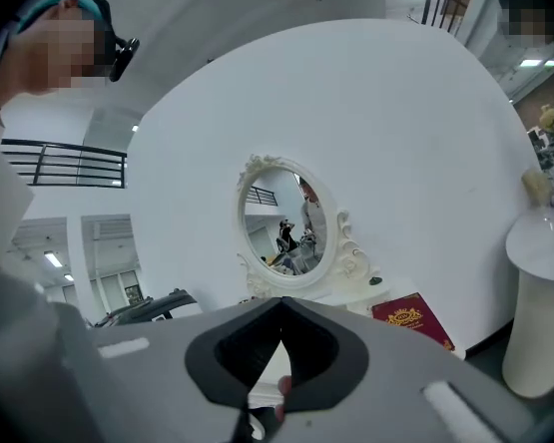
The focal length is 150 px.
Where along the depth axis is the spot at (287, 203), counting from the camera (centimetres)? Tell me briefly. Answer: Measured from the camera, the spot at (287, 203) is 80.8 centimetres away.
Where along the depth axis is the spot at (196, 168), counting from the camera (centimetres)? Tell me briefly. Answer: Measured from the camera, the spot at (196, 168) is 100.6 centimetres away.
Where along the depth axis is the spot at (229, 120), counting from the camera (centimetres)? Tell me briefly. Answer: Measured from the camera, the spot at (229, 120) is 89.1 centimetres away.
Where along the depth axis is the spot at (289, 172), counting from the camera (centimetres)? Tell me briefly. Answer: Measured from the camera, the spot at (289, 172) is 78.2 centimetres away.
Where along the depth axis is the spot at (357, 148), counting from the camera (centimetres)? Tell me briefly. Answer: Measured from the camera, the spot at (357, 148) is 60.4 centimetres away.
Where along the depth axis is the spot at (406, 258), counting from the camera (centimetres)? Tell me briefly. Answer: Measured from the camera, the spot at (406, 258) is 51.9 centimetres away.
